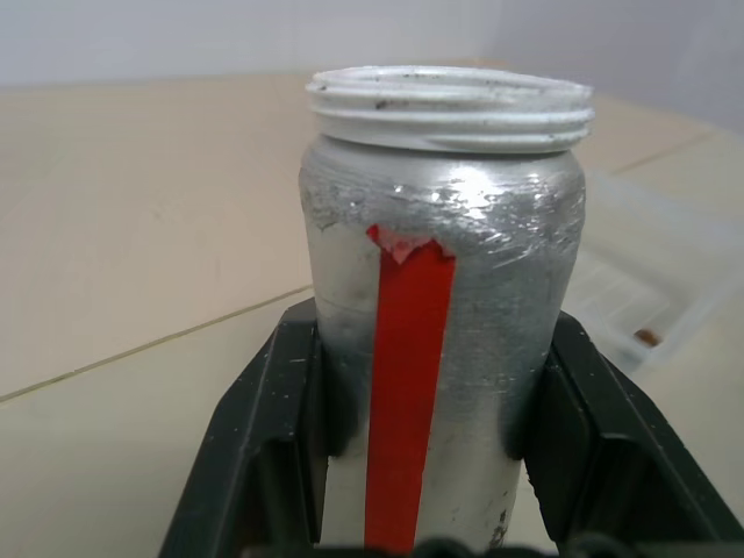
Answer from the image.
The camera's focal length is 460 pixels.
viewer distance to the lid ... 2.3 inches
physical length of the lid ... 1.5 inches
